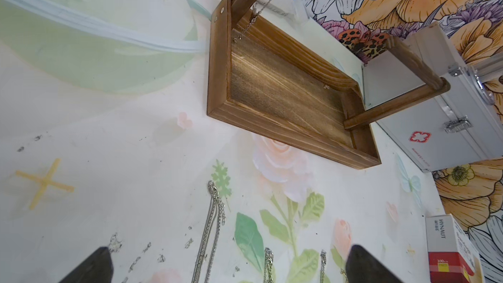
Are my fingertips within 570 millimeters of the brown jewelry display stand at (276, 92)? (yes/no)
Answer: yes
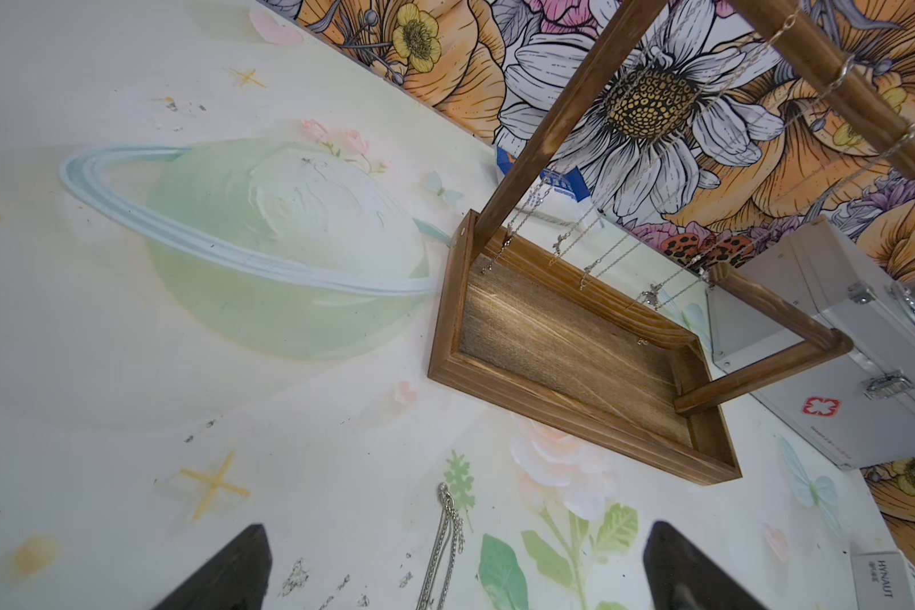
Are my fingertips within 500 millimeters of the brown wooden jewelry display stand at (574, 357)? (yes/no)
Answer: yes
